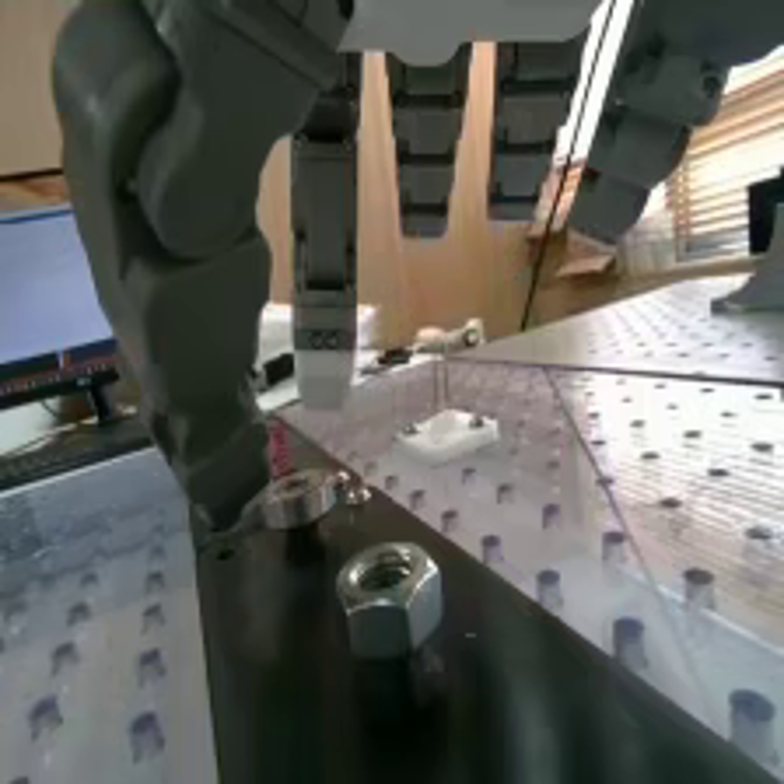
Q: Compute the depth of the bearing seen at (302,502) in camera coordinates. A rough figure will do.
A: 15 centimetres
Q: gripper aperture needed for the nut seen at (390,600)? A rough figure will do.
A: 2 centimetres
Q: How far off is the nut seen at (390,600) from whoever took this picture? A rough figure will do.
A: 8 centimetres
